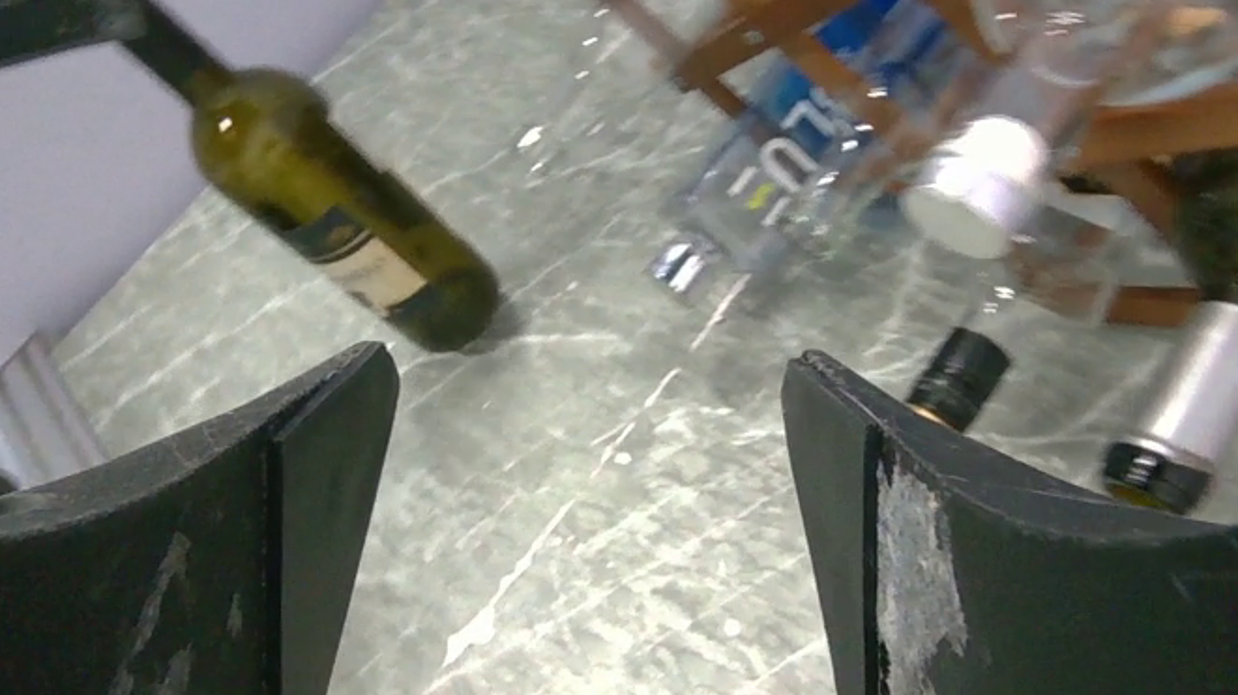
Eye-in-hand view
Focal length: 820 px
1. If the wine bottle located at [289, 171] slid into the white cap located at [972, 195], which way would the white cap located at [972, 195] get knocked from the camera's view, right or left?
right
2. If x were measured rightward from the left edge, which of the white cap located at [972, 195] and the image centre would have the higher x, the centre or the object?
the object
